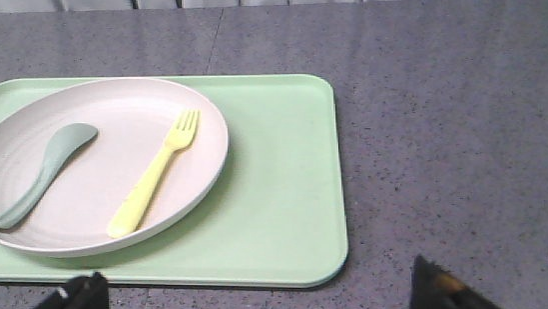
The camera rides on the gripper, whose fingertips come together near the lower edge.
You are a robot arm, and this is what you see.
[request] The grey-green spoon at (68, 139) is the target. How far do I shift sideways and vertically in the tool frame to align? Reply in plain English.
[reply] Aligning the claw with the grey-green spoon at (68, 139) in the gripper frame takes 170 millimetres left and 60 millimetres down.
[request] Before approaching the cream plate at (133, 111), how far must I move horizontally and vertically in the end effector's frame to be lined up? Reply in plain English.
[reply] In the end effector's frame, pointing the fingers straight at the cream plate at (133, 111) calls for a shift of 121 millimetres left and 46 millimetres down.
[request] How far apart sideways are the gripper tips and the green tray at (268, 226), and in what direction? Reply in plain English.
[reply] The lateral offset of the green tray from the gripper fingertips is 12 millimetres right.
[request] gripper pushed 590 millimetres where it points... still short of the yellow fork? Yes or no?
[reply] no
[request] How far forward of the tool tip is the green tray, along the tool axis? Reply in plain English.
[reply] The gripper's remaining advance to be level with the green tray is 247 millimetres.
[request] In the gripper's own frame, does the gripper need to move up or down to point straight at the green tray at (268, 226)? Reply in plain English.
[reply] For pointing at the green tray at (268, 226), the required vertical shift in the gripper's frame is down.
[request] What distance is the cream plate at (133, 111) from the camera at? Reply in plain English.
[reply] The camera is separated from the cream plate by 499 millimetres.
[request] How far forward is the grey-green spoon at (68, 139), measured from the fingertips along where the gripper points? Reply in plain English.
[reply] In the pointing direction, the distance still to close between the jaws and the grey-green spoon is 338 millimetres.
